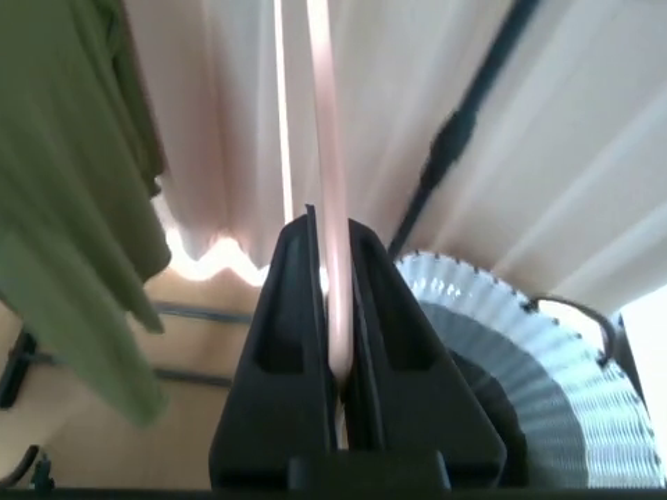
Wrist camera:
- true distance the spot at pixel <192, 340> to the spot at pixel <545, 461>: 29.8 in
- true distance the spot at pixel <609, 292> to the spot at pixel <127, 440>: 46.1 in
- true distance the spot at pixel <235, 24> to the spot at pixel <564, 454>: 34.6 in
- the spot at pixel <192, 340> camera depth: 41.0 in
